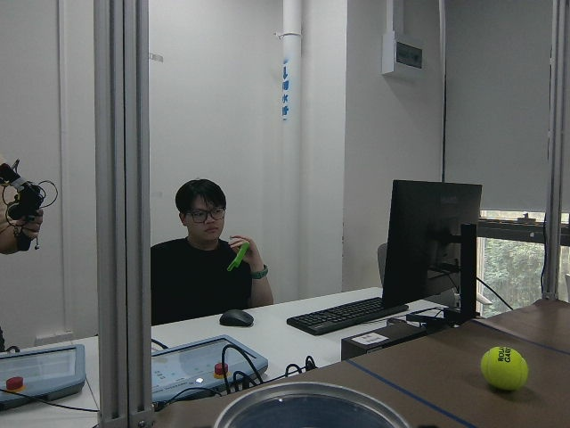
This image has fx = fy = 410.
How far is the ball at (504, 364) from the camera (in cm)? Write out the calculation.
True size ≈ 6.6 cm
Edge pixels: (504, 347), (504, 390)
Apparent size = 390 - 347 = 43 px
Depth = focal length × true size / apparent size = 410 × 6.6 / 43 = 62.9 cm
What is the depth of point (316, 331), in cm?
120.6
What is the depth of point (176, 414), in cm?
58.9
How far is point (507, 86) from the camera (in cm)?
265.4
